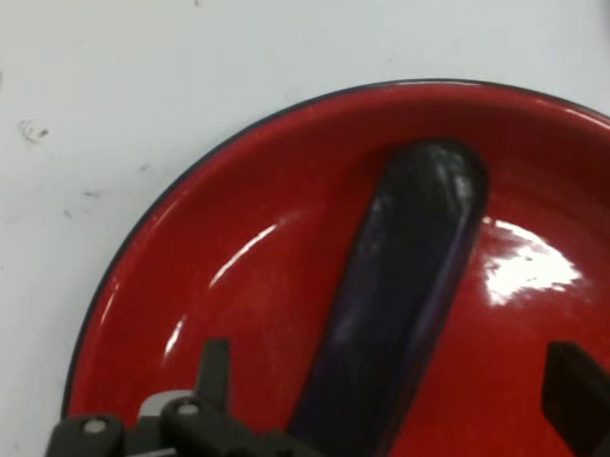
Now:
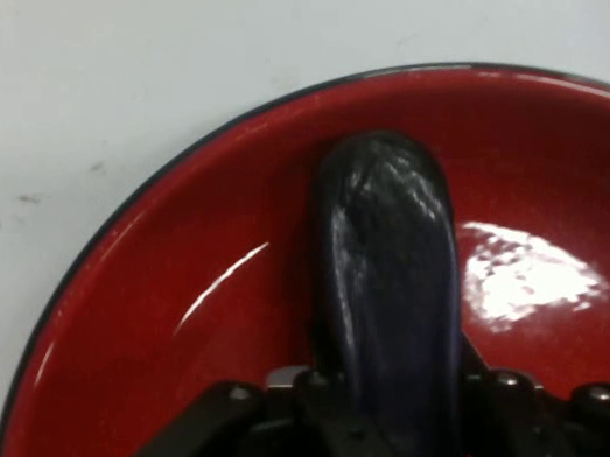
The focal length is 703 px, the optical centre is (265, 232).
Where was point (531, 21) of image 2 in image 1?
[501, 36]
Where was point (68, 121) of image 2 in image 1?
[120, 131]
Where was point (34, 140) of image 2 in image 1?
[94, 146]
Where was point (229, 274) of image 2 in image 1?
[249, 251]
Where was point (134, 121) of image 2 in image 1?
[173, 129]
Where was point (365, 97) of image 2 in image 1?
[353, 107]
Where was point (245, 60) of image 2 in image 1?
[263, 76]
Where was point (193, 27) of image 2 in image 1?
[220, 49]
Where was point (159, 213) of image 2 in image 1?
[192, 204]
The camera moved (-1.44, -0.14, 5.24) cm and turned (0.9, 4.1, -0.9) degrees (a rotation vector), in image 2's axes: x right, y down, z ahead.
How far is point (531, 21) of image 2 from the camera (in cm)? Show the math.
Match in image 1: (501, 36)
Lens distortion: small
Without the rotation = (501, 36) rotated by (-0.9, -4.1, 0.9) degrees = (448, 55)
Disparity in x = 448 - 531 = -83 px
Pixels from centre = 448 - 265 = 183 px
Depth = (focal length * move right - pixels from centre * move ahead) / disparity = (703 * (-1.44) - 183 * 5.24) / (-83) = (-1012.32 - 958.92) / (-83) = -1971.24 / (-83) = 23.7 cm
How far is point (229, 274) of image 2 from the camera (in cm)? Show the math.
Match in image 1: (249, 251)
Lens distortion: small
Without the rotation = (249, 251) rotated by (-0.9, -4.1, 0.9) degrees = (198, 262)
Disparity in x = 198 - 229 = -31 px
Pixels from centre = 198 - 265 = -67 px
Depth = (focal length * move right - pixels from centre * move ahead) / disparity = (703 * (-1.44) - (-67) * 5.24) / (-31) = (-1012.32 - (-351.08)) / (-31) = -661.24 / (-31) = 21.3 cm
